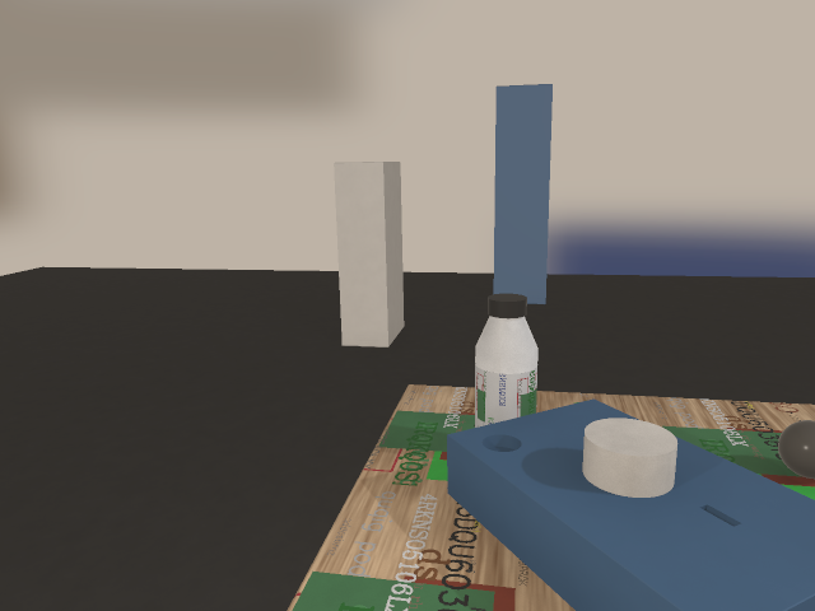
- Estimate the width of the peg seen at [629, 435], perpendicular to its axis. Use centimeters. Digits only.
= 5.3
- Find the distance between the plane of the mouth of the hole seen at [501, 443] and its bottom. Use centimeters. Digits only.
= 1.0
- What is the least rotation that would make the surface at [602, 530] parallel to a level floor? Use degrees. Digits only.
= 0
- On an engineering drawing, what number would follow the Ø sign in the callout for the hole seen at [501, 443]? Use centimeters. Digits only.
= 2.7
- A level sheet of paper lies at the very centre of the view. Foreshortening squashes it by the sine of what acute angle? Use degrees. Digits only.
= 13
